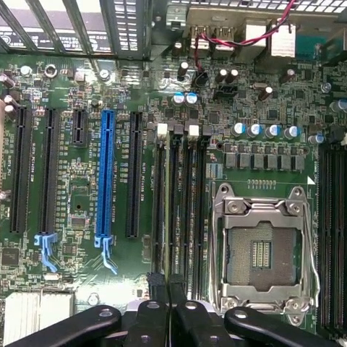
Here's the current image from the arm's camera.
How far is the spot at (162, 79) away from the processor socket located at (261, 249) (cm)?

14.9 cm

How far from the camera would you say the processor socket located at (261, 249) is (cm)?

21.7 cm

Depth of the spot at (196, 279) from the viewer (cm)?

21.1 cm

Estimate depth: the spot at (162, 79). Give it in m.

0.220 m

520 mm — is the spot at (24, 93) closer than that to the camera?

yes

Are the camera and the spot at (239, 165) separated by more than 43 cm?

no

